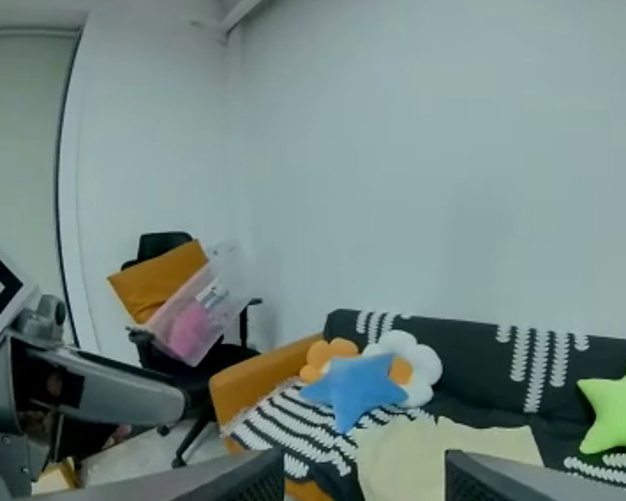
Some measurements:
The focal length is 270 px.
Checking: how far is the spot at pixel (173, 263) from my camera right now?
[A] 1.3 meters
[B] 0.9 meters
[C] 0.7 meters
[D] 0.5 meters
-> [A] 1.3 meters
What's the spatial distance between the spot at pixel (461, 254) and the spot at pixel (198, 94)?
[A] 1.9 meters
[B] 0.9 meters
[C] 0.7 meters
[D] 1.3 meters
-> [A] 1.9 meters
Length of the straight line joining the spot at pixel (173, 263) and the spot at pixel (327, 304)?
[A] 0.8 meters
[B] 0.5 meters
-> [A] 0.8 meters
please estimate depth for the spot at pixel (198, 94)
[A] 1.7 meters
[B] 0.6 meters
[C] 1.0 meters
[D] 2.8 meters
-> [A] 1.7 meters
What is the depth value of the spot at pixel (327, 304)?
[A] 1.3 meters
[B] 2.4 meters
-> [A] 1.3 meters
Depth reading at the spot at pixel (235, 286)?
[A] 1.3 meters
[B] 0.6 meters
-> [A] 1.3 meters
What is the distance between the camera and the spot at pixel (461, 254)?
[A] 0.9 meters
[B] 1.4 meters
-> [A] 0.9 meters
